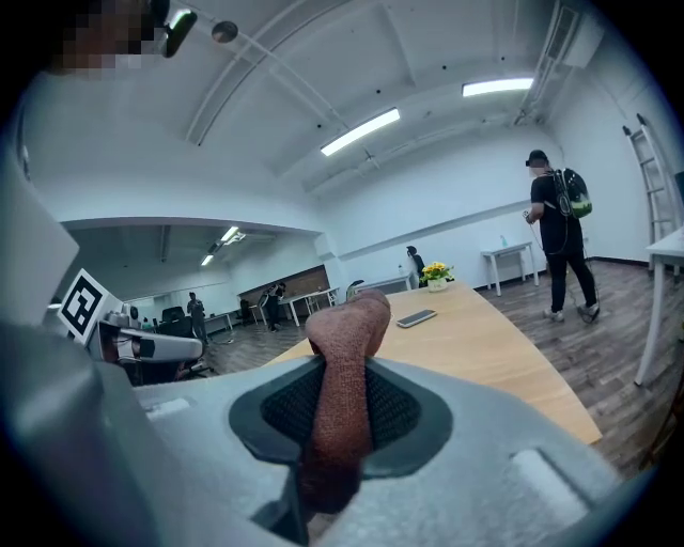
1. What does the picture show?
It shows a fisheye view from a grey gripper device over a wooden table in a room with several people.
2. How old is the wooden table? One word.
Unknown
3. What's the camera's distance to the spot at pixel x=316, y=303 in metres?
4.29
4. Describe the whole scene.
A wide-angle view shows a bright room with white walls, a dark wood-look floor and long ceiling lights. A wooden table in front holds a phone and a pot of yellow flowers, with part of a grey device in the foreground. A person in black with a backpack stands on the right, and more people and white tables are in the background.
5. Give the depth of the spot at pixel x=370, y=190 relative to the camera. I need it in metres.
3.24
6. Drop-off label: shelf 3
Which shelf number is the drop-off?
Shelf 3
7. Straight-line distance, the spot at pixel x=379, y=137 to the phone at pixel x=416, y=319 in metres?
3.30
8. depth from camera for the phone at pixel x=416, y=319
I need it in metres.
0.57
